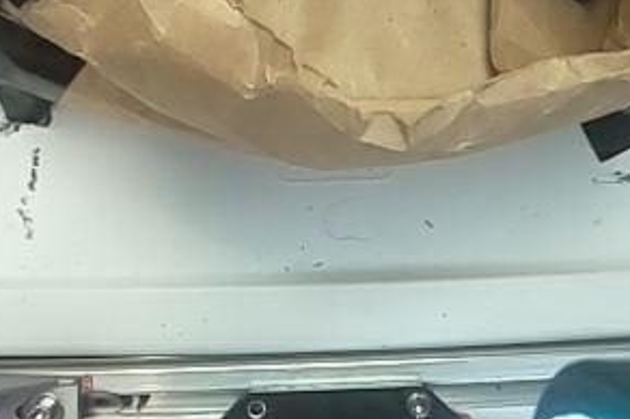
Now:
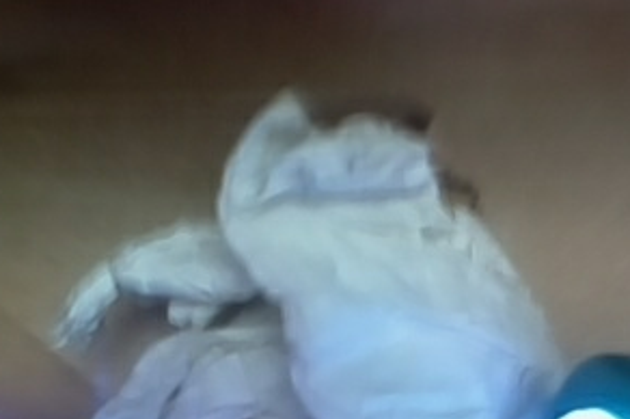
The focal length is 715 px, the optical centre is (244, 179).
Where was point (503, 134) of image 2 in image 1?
out of view
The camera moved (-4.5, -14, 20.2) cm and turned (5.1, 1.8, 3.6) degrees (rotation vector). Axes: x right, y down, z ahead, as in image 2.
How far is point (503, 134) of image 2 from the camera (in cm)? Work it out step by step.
Match in image 1: out of view, so can't triangulate
Depth by eye ~ 10.5 cm
